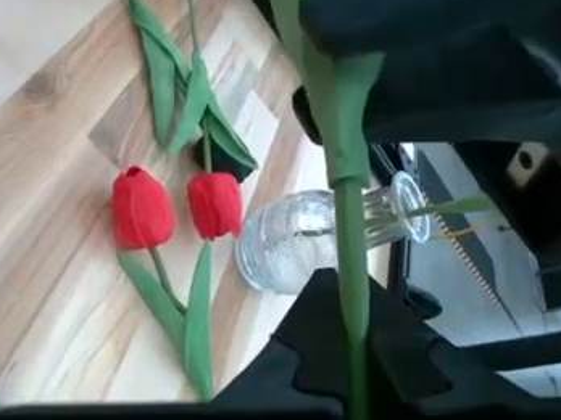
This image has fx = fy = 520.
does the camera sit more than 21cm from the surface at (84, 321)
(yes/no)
yes
